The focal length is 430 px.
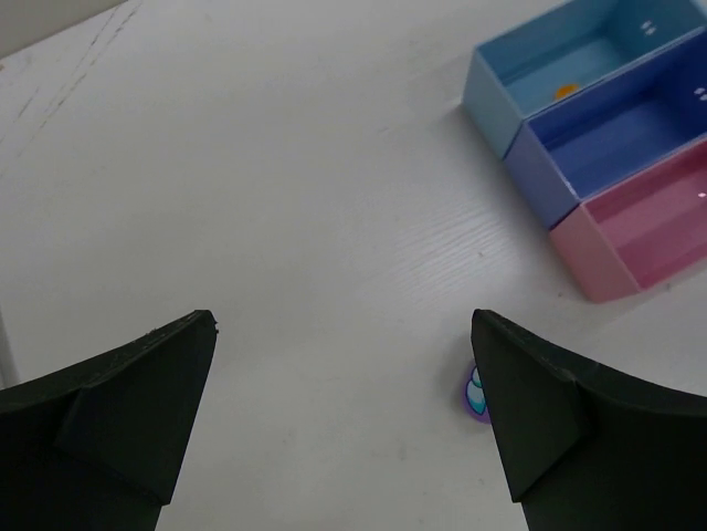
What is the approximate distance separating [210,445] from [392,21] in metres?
0.432

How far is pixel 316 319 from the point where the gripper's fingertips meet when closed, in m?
0.227

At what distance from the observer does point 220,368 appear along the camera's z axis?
370 mm

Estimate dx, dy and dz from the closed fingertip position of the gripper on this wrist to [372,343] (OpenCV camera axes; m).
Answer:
(0.019, 0.044, 0.215)

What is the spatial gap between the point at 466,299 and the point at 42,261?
0.395m

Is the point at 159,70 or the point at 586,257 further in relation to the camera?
the point at 159,70

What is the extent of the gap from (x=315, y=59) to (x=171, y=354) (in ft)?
1.276

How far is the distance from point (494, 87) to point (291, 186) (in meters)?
0.192

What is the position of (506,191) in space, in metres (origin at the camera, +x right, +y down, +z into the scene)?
(0.133, -0.071, 0.384)

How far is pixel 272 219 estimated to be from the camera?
1.299ft

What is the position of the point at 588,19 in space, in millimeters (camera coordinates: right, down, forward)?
(204, -222, 377)

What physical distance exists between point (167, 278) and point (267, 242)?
3.84 inches

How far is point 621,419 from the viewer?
0.215 ft

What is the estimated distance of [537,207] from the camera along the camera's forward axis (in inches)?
14.20

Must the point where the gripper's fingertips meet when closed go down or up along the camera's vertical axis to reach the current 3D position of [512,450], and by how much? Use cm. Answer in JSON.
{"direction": "down", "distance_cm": 3.1}

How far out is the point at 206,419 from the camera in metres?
0.362

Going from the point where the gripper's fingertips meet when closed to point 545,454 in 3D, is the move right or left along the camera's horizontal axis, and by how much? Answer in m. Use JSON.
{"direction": "right", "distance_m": 0.047}

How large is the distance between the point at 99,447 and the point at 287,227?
0.316 meters

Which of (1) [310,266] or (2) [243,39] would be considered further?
(2) [243,39]

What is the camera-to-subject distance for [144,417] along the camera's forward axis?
104 millimetres

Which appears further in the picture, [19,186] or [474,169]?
[19,186]

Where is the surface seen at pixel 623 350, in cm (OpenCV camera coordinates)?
(21.6, 6.3, 34.7)

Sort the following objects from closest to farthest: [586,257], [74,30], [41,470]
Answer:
[41,470]
[586,257]
[74,30]

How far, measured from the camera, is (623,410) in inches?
2.55

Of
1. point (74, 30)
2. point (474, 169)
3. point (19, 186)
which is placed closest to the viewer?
point (474, 169)

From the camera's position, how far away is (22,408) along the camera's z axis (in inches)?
2.73

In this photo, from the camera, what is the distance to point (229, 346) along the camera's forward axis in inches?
14.71
